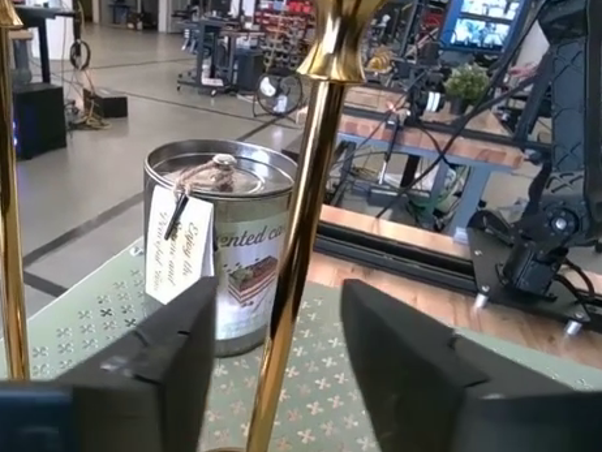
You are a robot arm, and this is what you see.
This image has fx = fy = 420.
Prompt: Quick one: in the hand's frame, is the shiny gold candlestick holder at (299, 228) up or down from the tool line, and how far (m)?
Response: 0.027 m up

